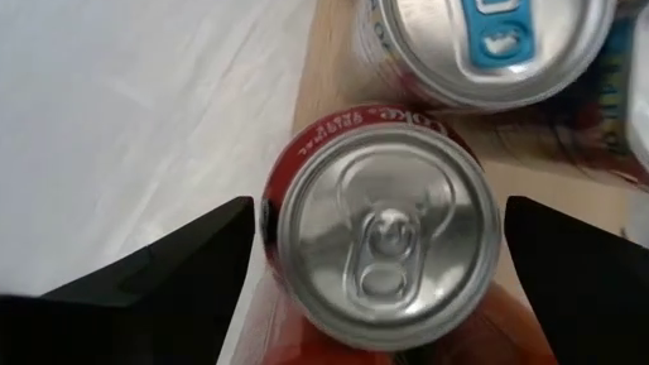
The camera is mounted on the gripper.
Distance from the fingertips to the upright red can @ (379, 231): 1.3 cm.
